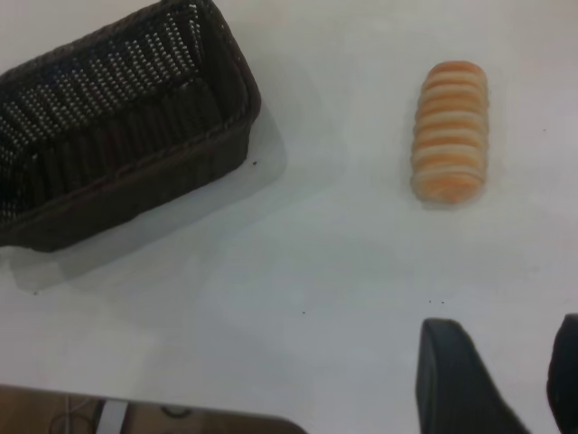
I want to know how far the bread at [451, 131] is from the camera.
approx. 0.476 m
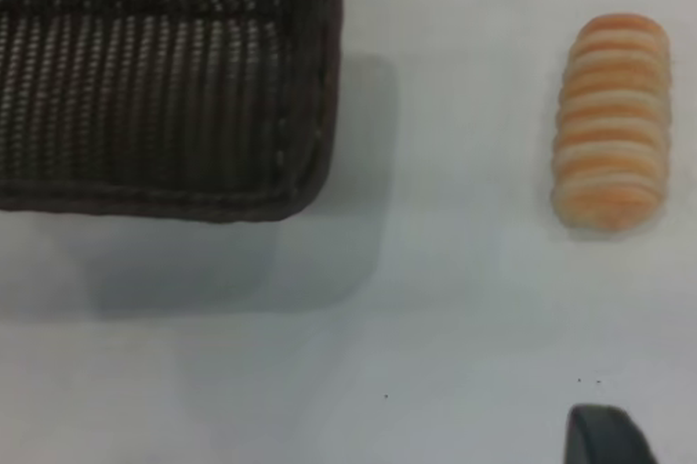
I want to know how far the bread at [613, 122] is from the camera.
approx. 0.476 m
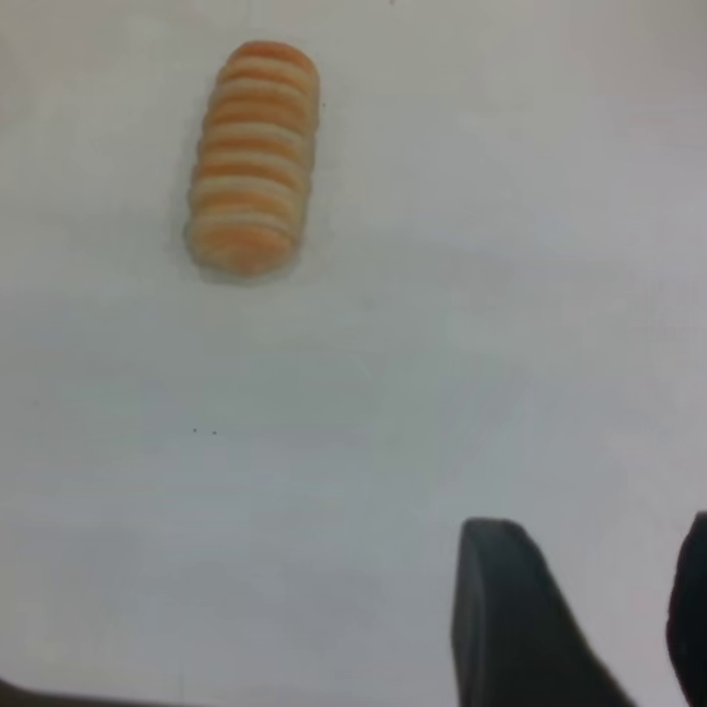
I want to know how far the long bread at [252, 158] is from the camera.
approx. 0.470 m
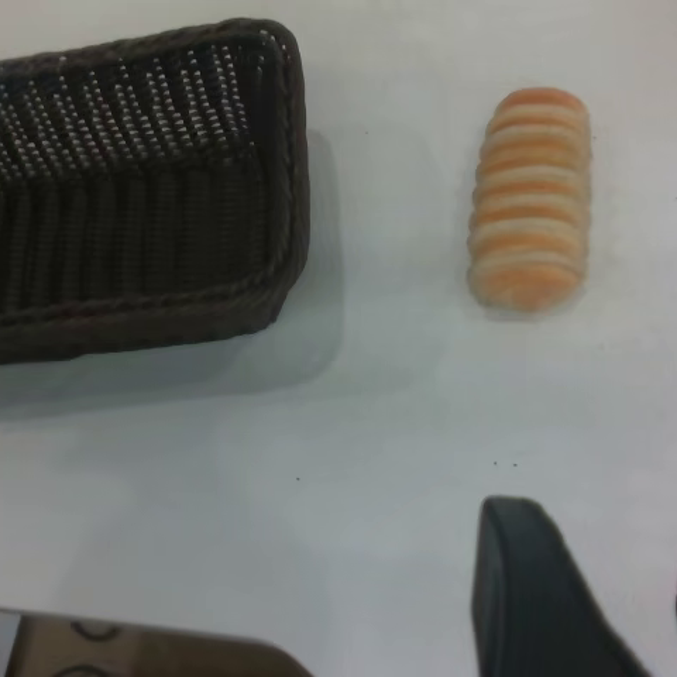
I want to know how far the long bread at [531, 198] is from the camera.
approx. 0.474 m
